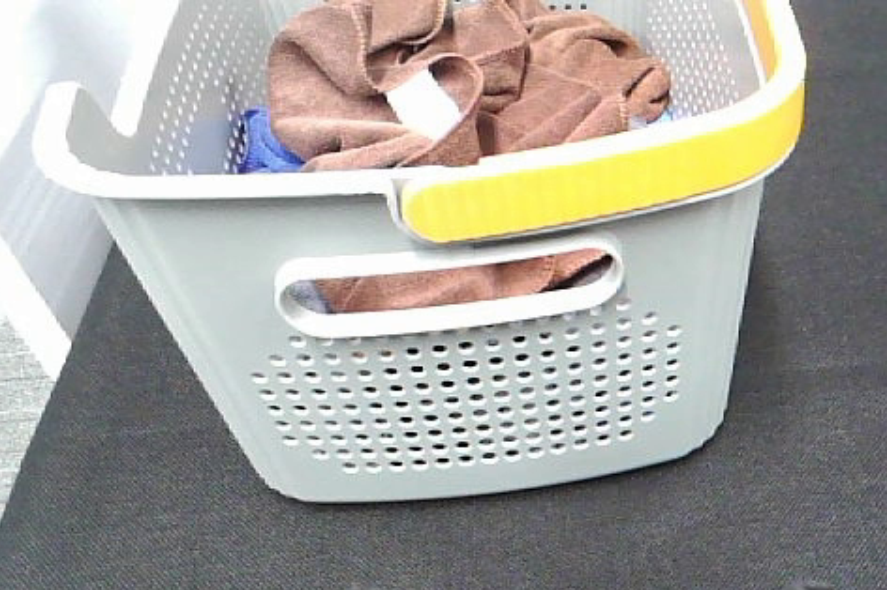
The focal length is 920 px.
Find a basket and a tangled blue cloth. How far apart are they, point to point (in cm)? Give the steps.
Basket: pixel (589, 380), depth: about 38.4 cm
Tangled blue cloth: pixel (267, 155), depth: about 49.0 cm
Difference across the image: about 20.7 cm
Depth difference = 49.0 - 38.4 = 10.6 cm
Total distance = sqrt(difference across the image^2 + depth difference^2) = sqrt(20.7^2 + 10.6^2) = 23.3 cm
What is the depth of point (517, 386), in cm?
37.9
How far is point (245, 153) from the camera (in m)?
0.516
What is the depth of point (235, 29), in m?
0.525
